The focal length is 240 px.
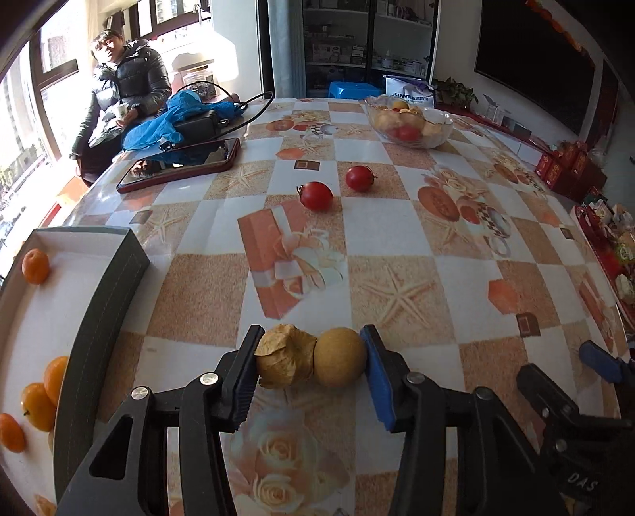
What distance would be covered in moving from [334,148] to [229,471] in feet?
0.991

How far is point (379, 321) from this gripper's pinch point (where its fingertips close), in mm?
39

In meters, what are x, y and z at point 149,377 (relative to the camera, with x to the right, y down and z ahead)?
(-0.093, 0.061, 0.107)

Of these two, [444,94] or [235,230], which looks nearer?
[235,230]

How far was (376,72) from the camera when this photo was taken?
1218mm

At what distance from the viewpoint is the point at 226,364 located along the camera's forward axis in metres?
0.083

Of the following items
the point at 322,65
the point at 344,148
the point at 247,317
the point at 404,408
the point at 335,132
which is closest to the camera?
the point at 404,408

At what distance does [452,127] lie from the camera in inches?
9.44

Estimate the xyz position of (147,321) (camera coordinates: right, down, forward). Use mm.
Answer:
(-105, 32, 129)

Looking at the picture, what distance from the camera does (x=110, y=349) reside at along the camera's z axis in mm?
112

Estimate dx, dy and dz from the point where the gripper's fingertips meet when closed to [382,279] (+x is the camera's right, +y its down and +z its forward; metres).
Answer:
(0.044, -0.030, 0.017)

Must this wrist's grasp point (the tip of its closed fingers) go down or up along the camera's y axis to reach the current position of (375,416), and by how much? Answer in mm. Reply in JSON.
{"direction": "down", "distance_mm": 35}

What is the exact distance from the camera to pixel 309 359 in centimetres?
9.8

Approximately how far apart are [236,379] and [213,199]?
17.4cm

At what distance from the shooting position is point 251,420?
0.326 feet

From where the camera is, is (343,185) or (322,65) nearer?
(343,185)

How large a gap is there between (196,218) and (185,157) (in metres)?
0.122

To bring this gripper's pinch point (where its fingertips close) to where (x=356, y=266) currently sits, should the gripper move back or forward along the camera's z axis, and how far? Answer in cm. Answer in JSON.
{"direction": "forward", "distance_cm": 2.3}

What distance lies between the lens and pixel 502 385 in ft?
0.332

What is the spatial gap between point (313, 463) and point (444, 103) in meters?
2.272

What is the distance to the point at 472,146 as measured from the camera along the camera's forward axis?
303mm

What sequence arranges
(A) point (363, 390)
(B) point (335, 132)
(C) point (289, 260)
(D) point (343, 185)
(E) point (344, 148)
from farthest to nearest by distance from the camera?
(B) point (335, 132) → (E) point (344, 148) → (D) point (343, 185) → (C) point (289, 260) → (A) point (363, 390)

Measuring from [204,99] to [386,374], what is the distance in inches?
48.09

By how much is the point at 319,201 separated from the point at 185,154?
0.202m

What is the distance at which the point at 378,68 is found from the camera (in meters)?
1.191

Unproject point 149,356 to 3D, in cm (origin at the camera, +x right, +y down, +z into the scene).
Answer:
(-9.6, 5.1, 11.5)

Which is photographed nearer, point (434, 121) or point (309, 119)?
point (434, 121)
